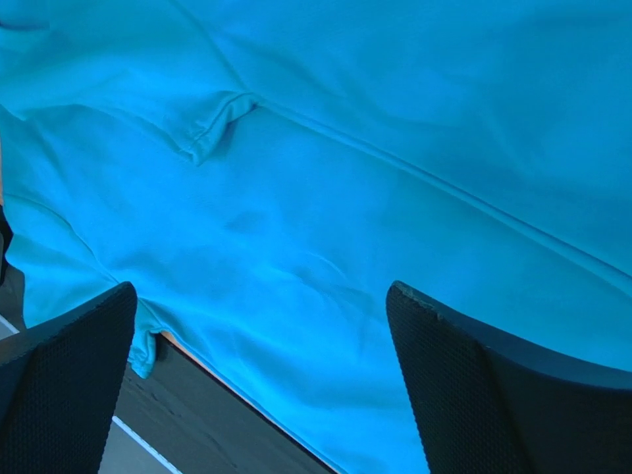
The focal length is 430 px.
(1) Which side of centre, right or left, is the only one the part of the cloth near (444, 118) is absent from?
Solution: Left.
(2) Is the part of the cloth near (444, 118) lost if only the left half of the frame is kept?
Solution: Yes.
